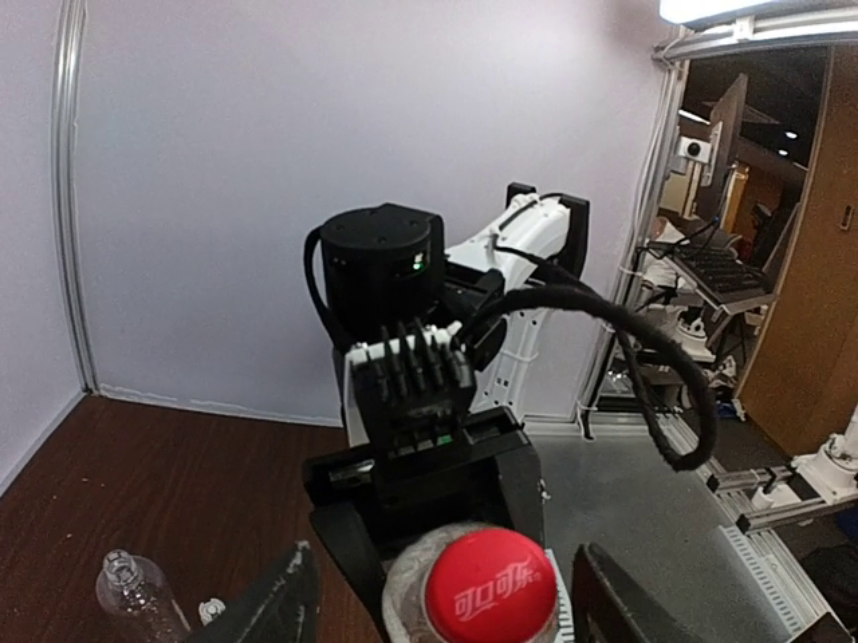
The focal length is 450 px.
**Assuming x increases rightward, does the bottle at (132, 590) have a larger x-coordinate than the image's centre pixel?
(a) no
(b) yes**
(a) no

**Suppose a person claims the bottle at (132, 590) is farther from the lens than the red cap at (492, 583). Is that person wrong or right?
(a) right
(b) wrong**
(a) right

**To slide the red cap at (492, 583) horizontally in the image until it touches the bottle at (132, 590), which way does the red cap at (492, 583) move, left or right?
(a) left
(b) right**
(a) left

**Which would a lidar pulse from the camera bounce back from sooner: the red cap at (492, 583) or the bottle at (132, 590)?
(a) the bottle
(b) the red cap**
(b) the red cap

